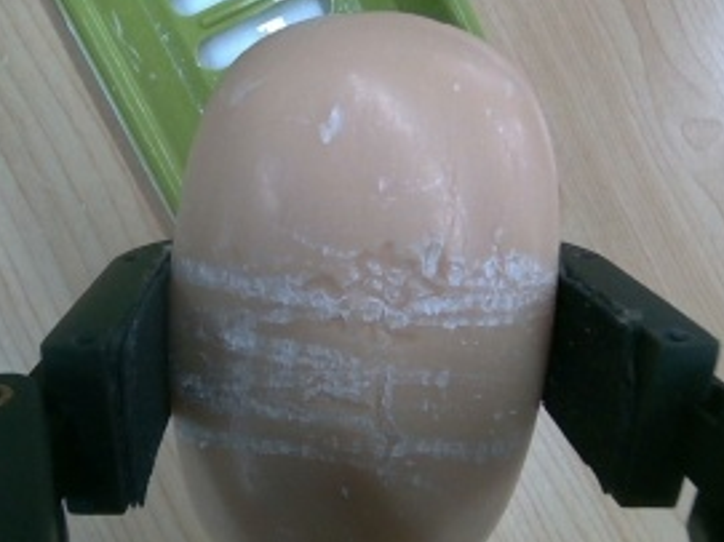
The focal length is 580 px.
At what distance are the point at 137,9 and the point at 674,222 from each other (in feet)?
0.613

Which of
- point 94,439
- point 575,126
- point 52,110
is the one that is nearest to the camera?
point 94,439

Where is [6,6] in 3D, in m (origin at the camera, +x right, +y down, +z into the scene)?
(-0.104, -0.078, 0.161)

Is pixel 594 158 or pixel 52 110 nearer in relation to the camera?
pixel 52 110

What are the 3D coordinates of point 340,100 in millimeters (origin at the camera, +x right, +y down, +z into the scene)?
(-3, -22, 73)

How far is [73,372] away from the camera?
0.064 m

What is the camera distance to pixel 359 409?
0.078 meters

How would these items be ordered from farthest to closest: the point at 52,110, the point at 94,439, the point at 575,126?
the point at 575,126
the point at 52,110
the point at 94,439

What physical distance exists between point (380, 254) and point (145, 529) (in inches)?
5.84

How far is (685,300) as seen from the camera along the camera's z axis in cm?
21.0

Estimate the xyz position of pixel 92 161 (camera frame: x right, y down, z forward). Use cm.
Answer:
(-8.1, -3.3, 16.8)

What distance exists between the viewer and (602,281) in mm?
85

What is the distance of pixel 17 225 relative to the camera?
165 mm

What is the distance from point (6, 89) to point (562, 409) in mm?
170

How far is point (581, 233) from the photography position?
0.201 meters

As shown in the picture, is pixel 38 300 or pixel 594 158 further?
pixel 594 158

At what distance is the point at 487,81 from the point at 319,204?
0.091ft

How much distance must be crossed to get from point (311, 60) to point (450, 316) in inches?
1.50

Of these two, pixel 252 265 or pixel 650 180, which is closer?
pixel 252 265

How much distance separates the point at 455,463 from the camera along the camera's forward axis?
0.083m

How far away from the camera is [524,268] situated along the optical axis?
81mm

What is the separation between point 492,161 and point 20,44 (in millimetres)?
155

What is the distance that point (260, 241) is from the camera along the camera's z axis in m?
0.075
